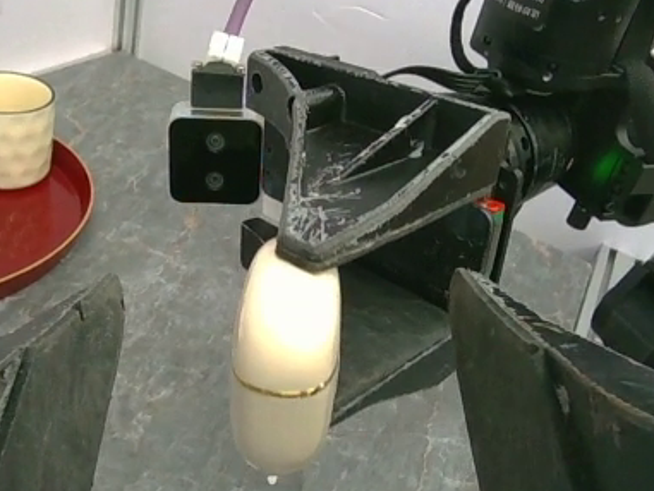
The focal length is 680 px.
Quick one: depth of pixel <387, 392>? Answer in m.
roughly 0.197 meters
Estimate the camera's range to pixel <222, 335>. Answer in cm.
roughly 54.9 centimeters
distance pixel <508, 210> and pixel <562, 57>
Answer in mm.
roughly 81 millimeters
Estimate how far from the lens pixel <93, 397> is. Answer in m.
roughly 0.126 meters
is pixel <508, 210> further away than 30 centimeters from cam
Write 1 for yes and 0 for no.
0
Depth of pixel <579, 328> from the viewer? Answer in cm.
roughly 67.3 centimeters
